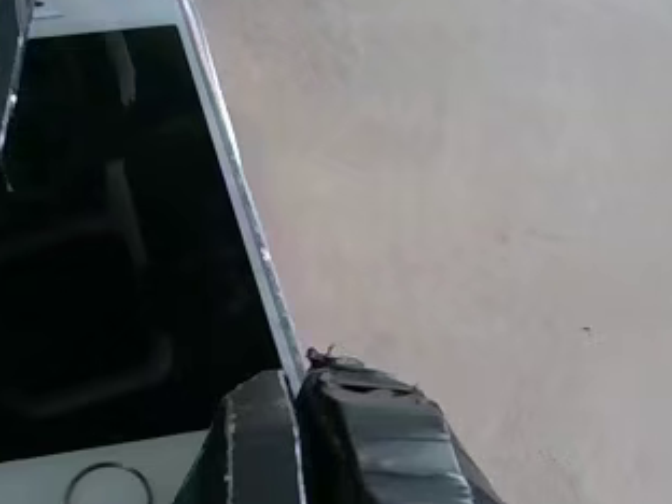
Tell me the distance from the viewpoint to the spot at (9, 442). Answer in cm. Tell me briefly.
It's 10.1 centimeters away.

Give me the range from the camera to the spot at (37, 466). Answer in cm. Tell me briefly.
10.0 centimeters, roughly.

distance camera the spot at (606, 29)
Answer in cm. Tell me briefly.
It's about 20.8 centimeters away.

